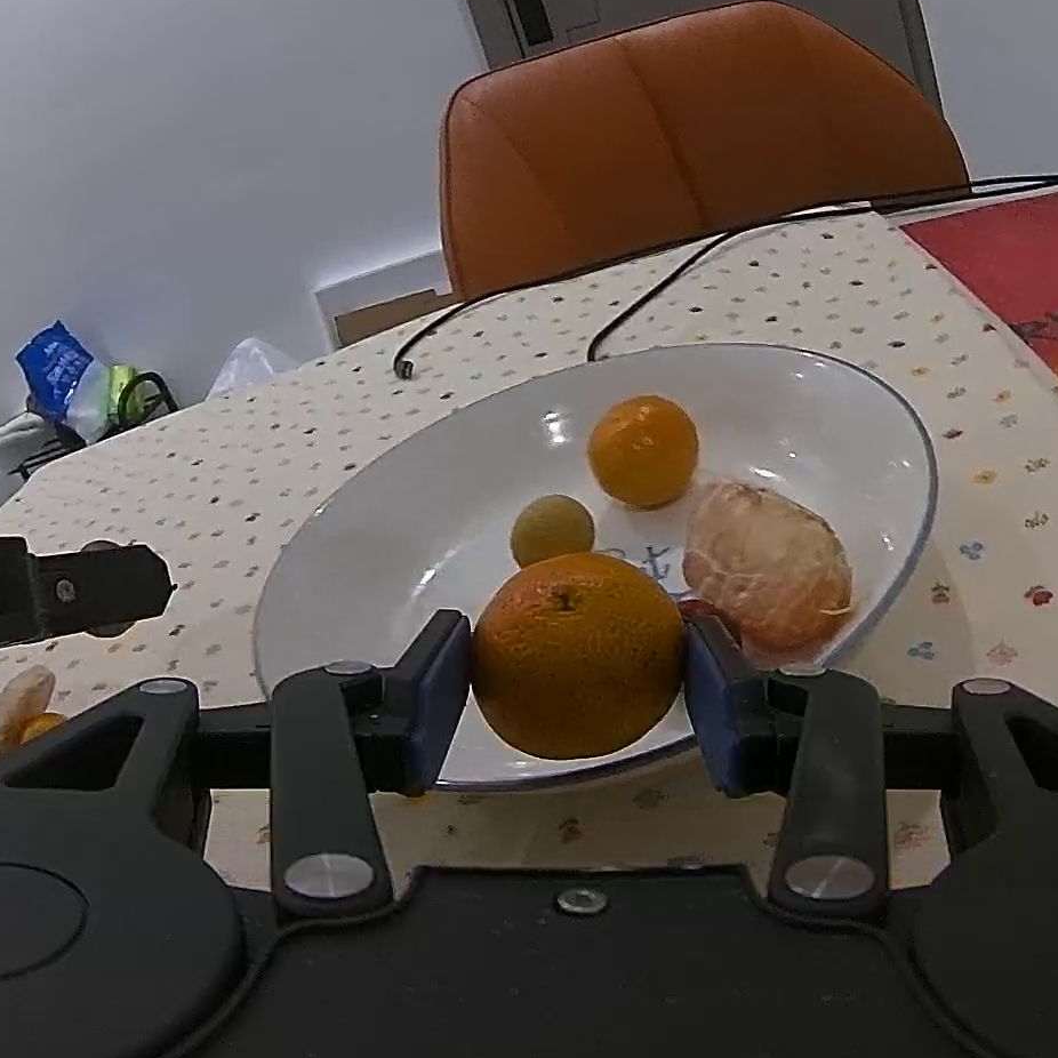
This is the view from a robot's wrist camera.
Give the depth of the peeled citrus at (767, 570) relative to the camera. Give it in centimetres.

Around 20.8 centimetres.

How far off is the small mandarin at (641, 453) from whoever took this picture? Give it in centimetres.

28.0 centimetres from the camera.

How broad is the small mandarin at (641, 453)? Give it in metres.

Close to 0.038 metres.

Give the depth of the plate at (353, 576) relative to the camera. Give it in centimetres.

27.6 centimetres or so.

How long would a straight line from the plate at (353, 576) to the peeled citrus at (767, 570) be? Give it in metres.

0.141 metres or so.

